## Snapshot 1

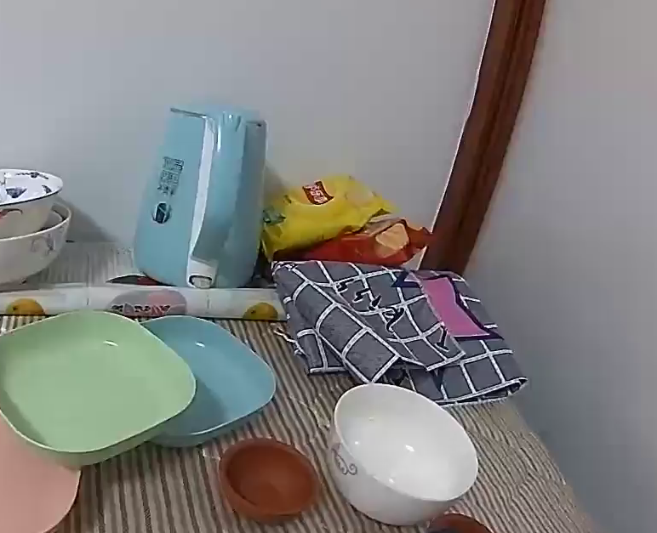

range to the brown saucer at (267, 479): 36.2 cm
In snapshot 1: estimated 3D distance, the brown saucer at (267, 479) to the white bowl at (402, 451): 12.1 cm
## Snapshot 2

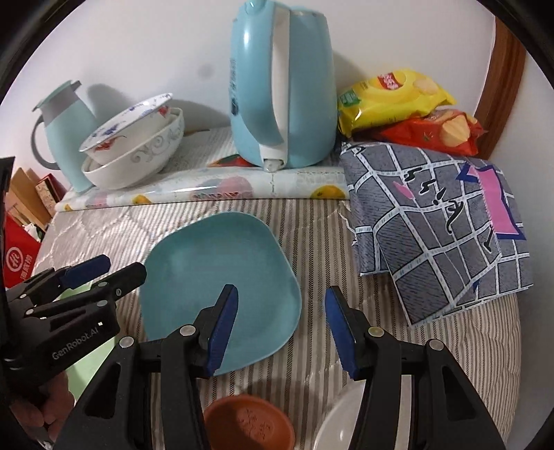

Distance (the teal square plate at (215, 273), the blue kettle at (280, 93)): 18.9 cm
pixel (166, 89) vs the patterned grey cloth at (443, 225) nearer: the patterned grey cloth at (443, 225)
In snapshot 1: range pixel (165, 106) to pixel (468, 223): 50.2 cm
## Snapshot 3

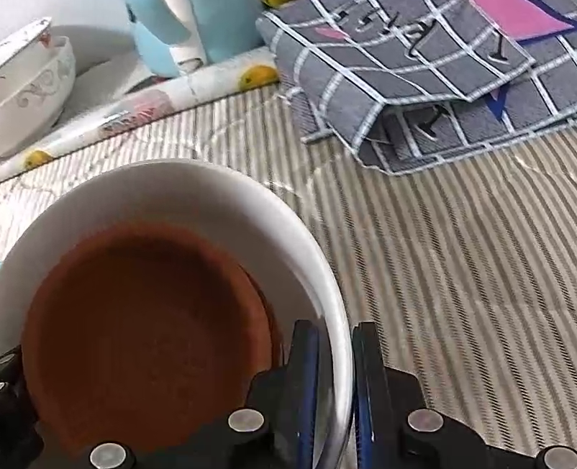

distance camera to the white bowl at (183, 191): 13.4 cm
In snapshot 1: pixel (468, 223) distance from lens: 85.2 cm
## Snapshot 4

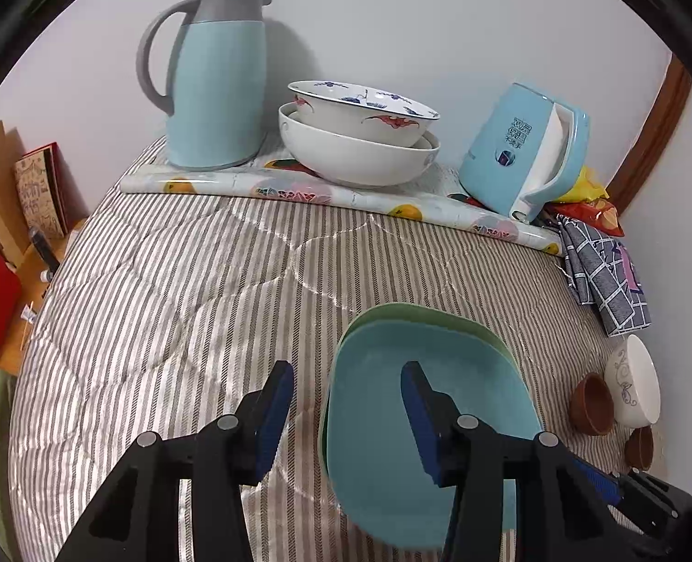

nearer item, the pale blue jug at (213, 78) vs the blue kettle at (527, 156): the pale blue jug
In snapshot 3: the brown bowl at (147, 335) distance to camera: 13.0 cm
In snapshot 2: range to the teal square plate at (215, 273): 19.8 cm
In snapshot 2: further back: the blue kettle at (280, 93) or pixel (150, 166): pixel (150, 166)
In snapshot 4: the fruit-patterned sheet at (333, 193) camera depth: 28.1 cm
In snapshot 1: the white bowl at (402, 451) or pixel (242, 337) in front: the white bowl at (402, 451)
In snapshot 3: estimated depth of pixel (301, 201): 30.7 cm
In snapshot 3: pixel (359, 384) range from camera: 9.1 cm
